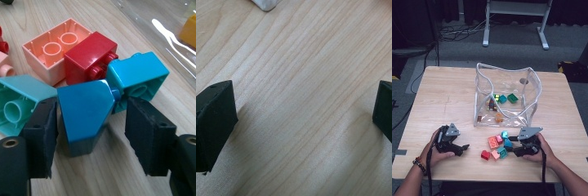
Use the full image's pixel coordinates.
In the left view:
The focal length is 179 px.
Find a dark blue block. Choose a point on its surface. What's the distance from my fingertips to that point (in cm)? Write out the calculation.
Where the fingertips would meet: at (91, 108), depth ~ 11.2 cm
Dark blue block: at (84, 112), depth ~ 8.0 cm
Ahead = object depth - fingertip depth = 8.0 - 11.2 = -3.2 cm
Right of the fingertips ~ -0.6 cm
Down from the fingertips ~ 0.0 cm
Distance = sqrt(ahead**2 + right**2 + down**2) = sqrt((-3.2)**2 + (-0.6)**2 + 0.0**2) = 3.3 cm
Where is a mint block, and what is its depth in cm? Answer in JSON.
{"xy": [15, 105], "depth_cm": 10.8}
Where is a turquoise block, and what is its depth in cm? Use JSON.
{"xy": [139, 75], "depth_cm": 9.1}
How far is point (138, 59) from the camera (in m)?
0.094
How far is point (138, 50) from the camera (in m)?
0.156
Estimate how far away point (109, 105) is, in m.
0.082
